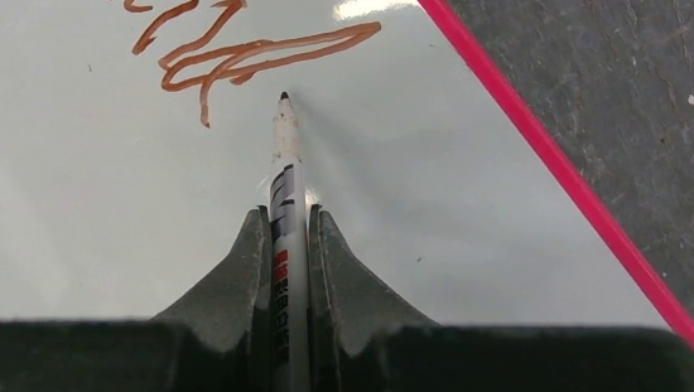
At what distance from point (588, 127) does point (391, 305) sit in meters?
0.382

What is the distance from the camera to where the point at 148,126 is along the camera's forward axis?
21.5cm

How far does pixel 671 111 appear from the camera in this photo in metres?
0.433

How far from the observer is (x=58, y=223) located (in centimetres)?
25.3

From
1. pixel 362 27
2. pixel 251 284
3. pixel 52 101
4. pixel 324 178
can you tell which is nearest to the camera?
pixel 251 284

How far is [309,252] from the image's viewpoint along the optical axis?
109 millimetres

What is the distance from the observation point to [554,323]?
0.621 ft

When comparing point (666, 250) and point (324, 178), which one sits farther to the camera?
point (666, 250)

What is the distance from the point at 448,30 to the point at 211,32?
0.084m

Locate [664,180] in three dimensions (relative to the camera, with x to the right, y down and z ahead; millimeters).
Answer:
(237, -12, 428)

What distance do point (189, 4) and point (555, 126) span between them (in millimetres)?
306

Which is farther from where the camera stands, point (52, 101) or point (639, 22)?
point (639, 22)

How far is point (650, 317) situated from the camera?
17.8 centimetres

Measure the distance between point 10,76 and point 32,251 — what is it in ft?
0.298

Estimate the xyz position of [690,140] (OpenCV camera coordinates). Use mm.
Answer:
(261, -43, 435)

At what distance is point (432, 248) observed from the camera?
0.194 meters

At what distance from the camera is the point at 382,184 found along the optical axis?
191mm

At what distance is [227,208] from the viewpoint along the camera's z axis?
21.6 centimetres

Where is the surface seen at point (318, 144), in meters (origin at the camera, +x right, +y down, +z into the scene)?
(-0.011, -0.019, 0.194)

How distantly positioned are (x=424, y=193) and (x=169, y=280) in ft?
0.408

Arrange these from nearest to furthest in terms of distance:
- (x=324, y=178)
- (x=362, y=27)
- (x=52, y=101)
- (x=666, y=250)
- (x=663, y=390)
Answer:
(x=663, y=390)
(x=362, y=27)
(x=324, y=178)
(x=52, y=101)
(x=666, y=250)

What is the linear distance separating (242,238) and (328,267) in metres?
0.022

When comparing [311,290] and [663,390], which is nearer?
[663,390]
